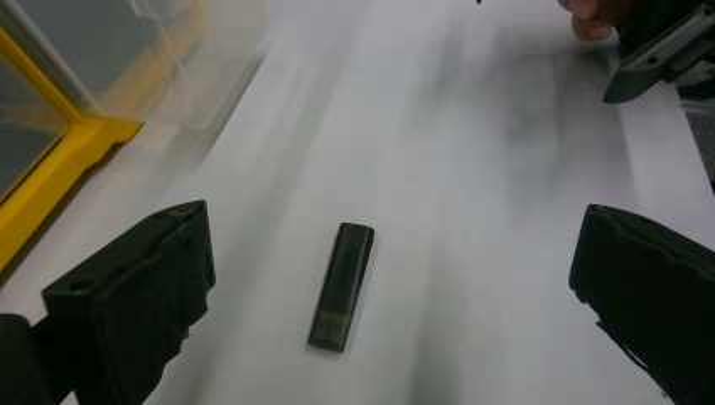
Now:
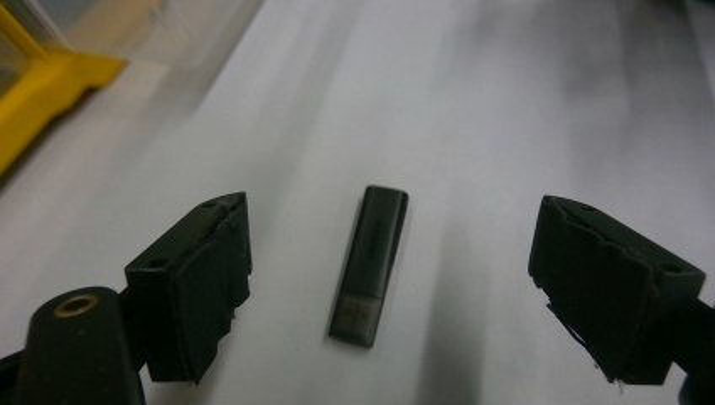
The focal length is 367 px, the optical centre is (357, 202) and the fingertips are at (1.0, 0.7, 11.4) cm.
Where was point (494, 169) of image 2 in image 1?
[448, 207]
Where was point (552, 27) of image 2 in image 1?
[499, 83]
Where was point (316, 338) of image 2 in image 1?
[299, 345]
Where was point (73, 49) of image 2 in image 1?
[104, 115]
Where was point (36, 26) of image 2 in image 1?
[76, 97]
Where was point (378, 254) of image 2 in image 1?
[349, 278]
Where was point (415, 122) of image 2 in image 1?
[384, 168]
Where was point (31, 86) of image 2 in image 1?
[70, 146]
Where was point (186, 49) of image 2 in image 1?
[193, 111]
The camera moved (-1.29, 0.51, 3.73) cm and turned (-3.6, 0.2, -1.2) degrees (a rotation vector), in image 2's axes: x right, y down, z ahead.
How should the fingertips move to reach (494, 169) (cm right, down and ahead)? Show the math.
Match in image 1: (448, 207)
Lens distortion: small
Without the rotation = (448, 207) rotated by (3.6, -0.2, 1.2) degrees = (447, 186)
Parallax in x = 447 - 494 = -47 px
Pixels from centre = 447 - 357 = 90 px
Depth = (focal length * move right - pixels from centre * move ahead) / parallax = (367 * (-1.29) - 90 * 3.73) / (-47) = (-473.43 - 335.7) / (-47) = -809.13 / (-47) = 17.2 cm
Right of the camera = (x - centre x) * depth / focal length = (494 - 357) * 17.2 / 367 = 6.4 cm
Down from the camera = (y - centre y) * depth / focal length = (169 - 202) * 17.2 / 367 = -1.5 cm
From the fingertips = (right, down, depth) - fingertips = (6.4, -1.5, 17.2) - (1.0, 0.7, 11.4) = (5.4, -2.2, 5.8) cm
Would the fingertips close on that exact spot? no
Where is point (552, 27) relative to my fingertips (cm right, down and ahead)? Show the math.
Match in image 1: (499, 83)
Lens distortion: small
Without the rotation = (499, 83) rotated by (3.6, -0.2, 1.2) degrees = (503, 60)
Parallax in x = 503 - 552 = -49 px
Pixels from centre = 503 - 357 = 146 px
Depth = (focal length * move right - pixels from centre * move ahead) / parallax = (367 * (-1.29) - 146 * 3.73) / (-49) = (-473.43 - 544.58) / (-49) = -1018.01 / (-49) = 20.8 cm
Right of the camera = (x - centre x) * depth / focal length = (552 - 357) * 20.8 / 367 = 11.1 cm
Down from the camera = (y - centre y) * depth / focal length = (27 - 202) * 20.8 / 367 = -9.9 cm
From the fingertips = (right, down, depth) - fingertips = (11.1, -9.9, 20.8) - (1.0, 0.7, 11.4) = (10.1, -10.6, 9.4) cm
Would the fingertips close on that exact spot? no
